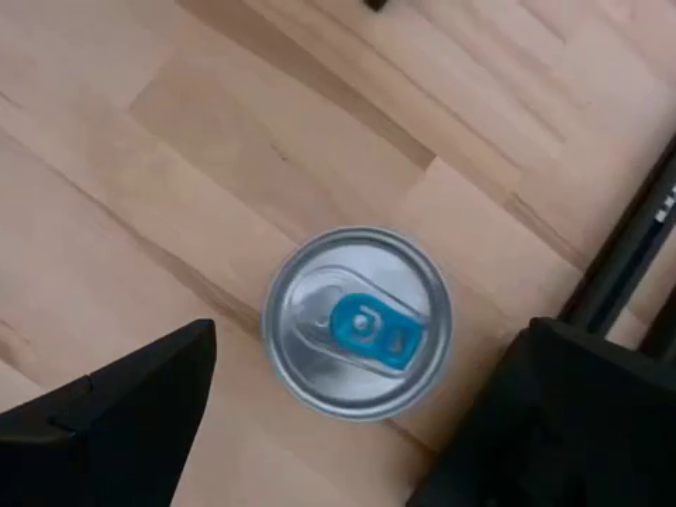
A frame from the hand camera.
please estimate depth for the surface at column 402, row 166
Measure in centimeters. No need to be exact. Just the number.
27
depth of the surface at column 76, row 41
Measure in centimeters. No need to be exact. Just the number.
25
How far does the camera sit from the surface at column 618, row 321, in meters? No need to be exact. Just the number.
0.27
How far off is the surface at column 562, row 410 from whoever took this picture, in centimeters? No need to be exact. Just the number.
9
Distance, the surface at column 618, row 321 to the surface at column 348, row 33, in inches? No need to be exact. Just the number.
9
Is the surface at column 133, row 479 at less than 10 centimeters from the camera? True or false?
true
